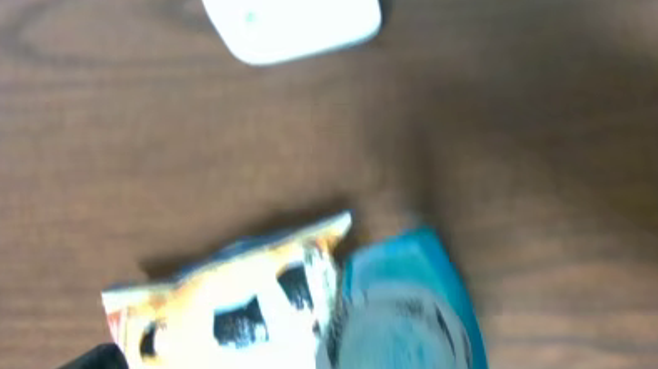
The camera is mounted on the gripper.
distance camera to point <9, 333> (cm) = 33
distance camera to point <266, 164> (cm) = 32
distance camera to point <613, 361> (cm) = 25
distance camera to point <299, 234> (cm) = 25
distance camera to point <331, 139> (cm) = 31
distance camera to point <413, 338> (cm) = 15
